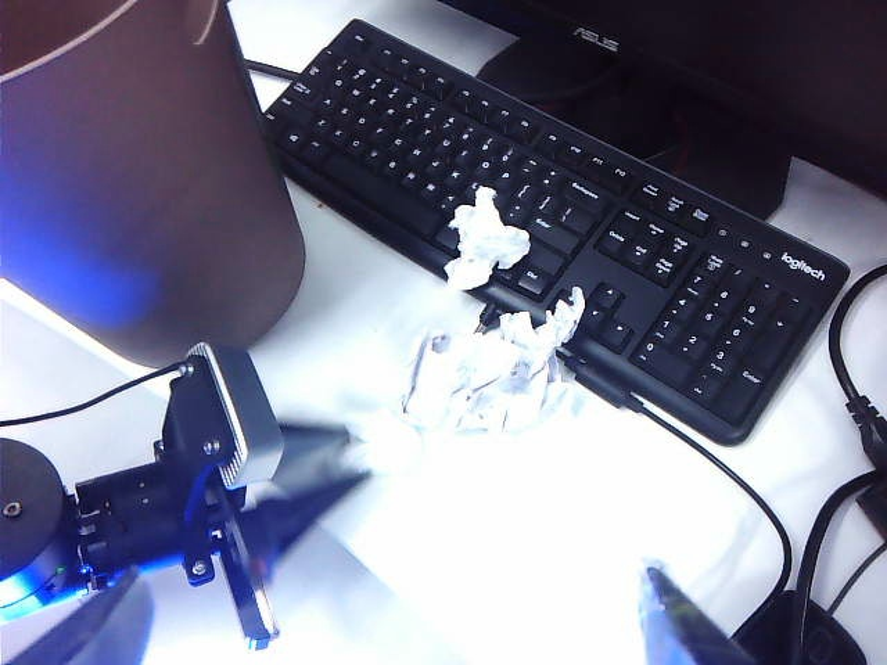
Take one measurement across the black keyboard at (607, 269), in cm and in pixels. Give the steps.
True size: about 44.5 cm
Opposite edges: (276, 103), (794, 363)
Size in pixels = sqrt((794 - 276)^2 + (363 - 103)^2) = 580 px
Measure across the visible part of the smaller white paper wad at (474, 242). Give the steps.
True size: about 4.9 cm
Opposite edges: (453, 216), (495, 268)
Size in pixels = sqrt((495 - 453)^2 + (268 - 216)^2) = 67 px
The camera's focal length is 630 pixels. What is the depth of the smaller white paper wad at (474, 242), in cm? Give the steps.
Distance = focal length * true size / size in pixels = 630 * 4.9 / 67 = 46.1 cm
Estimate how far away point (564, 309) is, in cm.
40.6
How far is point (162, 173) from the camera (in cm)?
31.1
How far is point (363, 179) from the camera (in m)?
0.496
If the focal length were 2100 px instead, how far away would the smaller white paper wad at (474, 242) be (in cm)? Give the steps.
Distance = focal length * true size / size in pixels = 2100 * 4.9 / 67 = 153.6 cm
